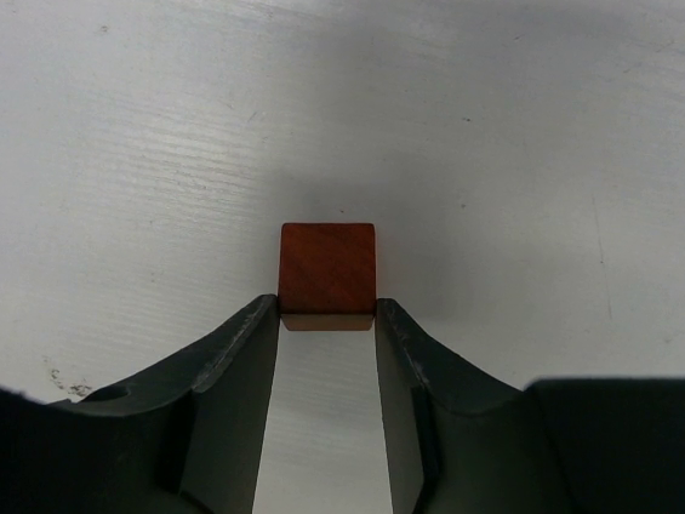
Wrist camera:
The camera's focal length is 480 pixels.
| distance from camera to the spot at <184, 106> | 13.4 cm |
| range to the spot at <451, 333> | 16.8 cm |
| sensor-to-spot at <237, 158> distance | 14.0 cm |
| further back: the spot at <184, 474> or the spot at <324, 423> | the spot at <324, 423> |
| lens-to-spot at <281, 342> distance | 17.0 cm |
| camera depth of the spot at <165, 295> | 16.1 cm |
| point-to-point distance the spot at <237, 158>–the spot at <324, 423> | 10.8 cm |
